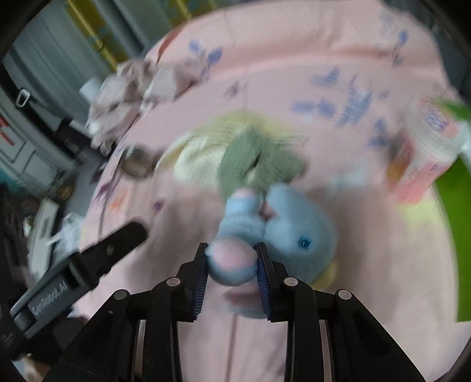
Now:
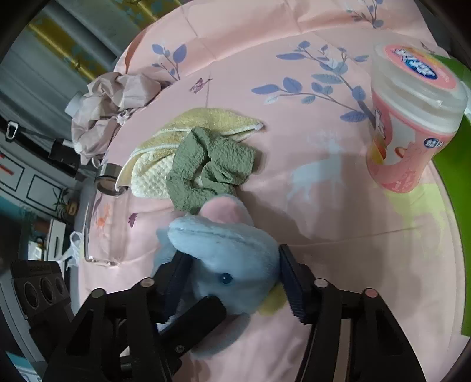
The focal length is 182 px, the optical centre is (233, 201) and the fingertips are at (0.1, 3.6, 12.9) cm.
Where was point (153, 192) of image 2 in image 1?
[198, 181]
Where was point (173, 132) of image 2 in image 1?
[226, 127]
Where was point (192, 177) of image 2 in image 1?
[244, 173]
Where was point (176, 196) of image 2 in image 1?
[229, 188]
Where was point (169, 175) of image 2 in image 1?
[222, 168]
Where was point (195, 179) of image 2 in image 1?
[248, 174]
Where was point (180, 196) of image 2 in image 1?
[232, 188]
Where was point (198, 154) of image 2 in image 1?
[254, 153]
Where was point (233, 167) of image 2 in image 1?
[285, 168]
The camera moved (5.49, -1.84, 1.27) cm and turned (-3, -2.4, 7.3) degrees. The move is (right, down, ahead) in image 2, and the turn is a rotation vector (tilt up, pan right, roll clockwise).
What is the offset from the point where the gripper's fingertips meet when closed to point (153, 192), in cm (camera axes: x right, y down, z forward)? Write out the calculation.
Same point in image 1: (198, 181)
Lens distortion: too large to triangulate
Depth ≈ 18.7 cm
Right of the camera ≈ -8.9 cm
Down from the camera ≈ -1.0 cm
Offset = (right, down, depth) - fingertips = (-8.9, -1.0, 18.7) - (0.1, 3.6, 12.9) = (-9.0, -4.6, 5.8) cm
Would closing now pinch that exact spot? no
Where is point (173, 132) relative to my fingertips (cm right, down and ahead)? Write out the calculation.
Same point in image 1: (226, 127)
Lens distortion: too large to triangulate
Depth ≈ 18.9 cm
Right of the camera ≈ -6.9 cm
Down from the camera ≈ -7.9 cm
Offset = (right, down, depth) - fingertips = (-6.9, -7.9, 18.9) - (0.1, 3.6, 12.9) = (-7.0, -11.5, 6.0) cm
Would closing now pinch that exact spot? no
